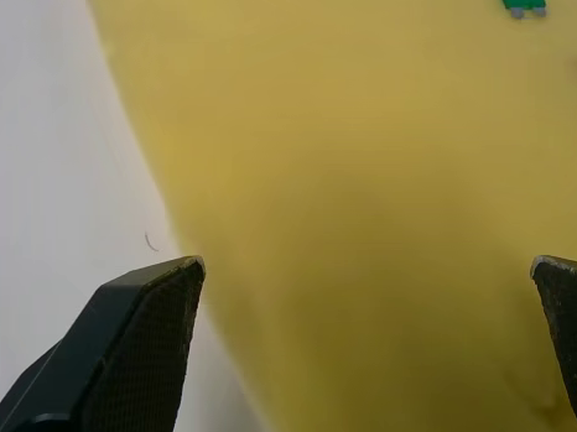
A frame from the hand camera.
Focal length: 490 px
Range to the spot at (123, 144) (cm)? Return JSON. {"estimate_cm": 16.4}
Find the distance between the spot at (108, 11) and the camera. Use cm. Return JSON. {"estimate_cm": 20.4}
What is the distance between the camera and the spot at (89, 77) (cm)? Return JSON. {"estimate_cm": 18.4}
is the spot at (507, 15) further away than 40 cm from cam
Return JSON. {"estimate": false}
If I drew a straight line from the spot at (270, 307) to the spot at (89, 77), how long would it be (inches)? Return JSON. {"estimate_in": 4.9}
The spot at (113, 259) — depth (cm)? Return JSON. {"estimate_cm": 13.9}
